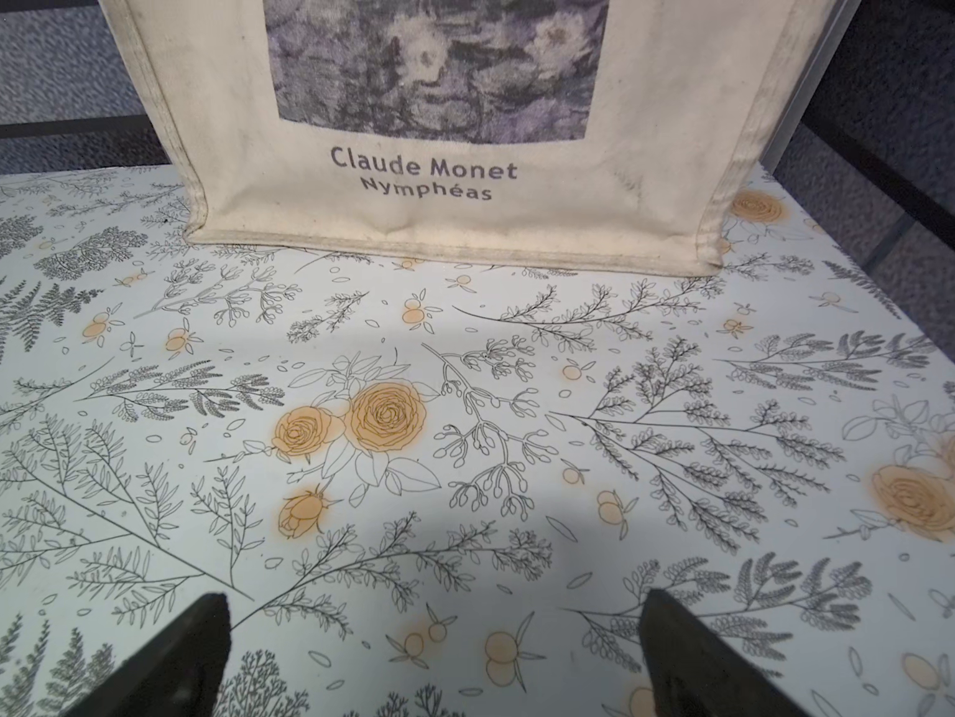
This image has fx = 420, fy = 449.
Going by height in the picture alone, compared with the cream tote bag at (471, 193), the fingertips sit lower.
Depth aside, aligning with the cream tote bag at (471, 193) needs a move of 0.02 metres to the right and 0.07 metres up.
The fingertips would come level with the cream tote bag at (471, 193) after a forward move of 0.22 metres.
